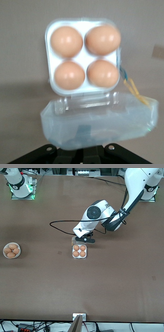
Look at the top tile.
**camera to the lid at column 99, row 119 distance pls
No need to be exact. Tell me briefly.**
Roughly 14 centimeters from the viewpoint.

**Depth estimate for the spot at column 51, row 135, please. No need to be exact. Answer in a sentence.**
I'd say 12 centimeters.

**From where this photo was taken, how far away is the spot at column 5, row 142? No need to be exact. Answer in a sentence.**
It's about 22 centimeters away.

